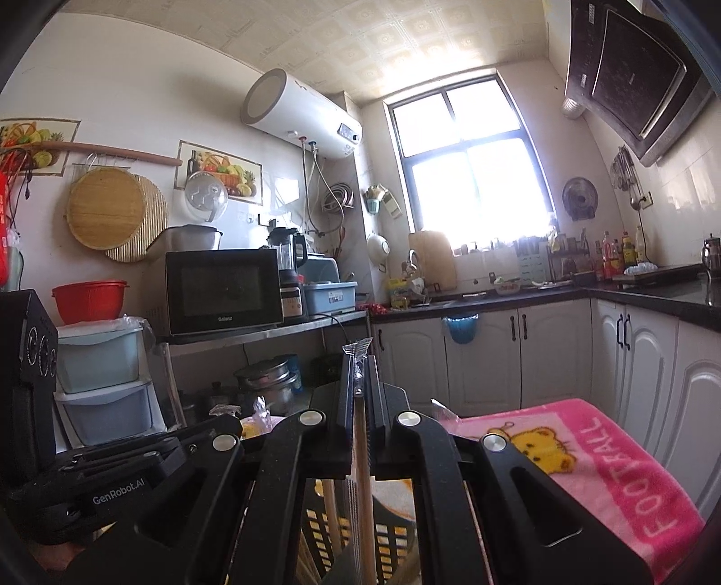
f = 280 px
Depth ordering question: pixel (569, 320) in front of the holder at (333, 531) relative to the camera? No.
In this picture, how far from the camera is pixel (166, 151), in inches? The depth is 38.6 inches.
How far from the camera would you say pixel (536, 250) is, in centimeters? The depth is 159.4 centimeters.
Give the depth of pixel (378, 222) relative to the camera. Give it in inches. Somewhere near 84.0 inches.
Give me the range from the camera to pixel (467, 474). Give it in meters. Around 0.063 meters.
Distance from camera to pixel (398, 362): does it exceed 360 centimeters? No.
